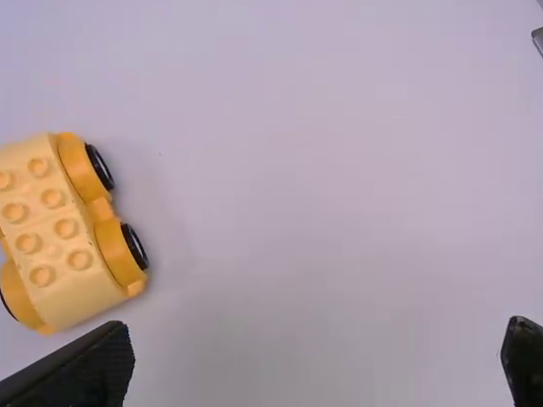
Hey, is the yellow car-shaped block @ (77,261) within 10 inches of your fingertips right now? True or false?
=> true
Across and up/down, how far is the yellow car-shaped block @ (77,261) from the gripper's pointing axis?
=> 4.3 inches to the left and 1.1 inches down
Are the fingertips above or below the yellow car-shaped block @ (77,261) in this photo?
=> below
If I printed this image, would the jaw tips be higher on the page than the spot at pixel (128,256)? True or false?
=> false
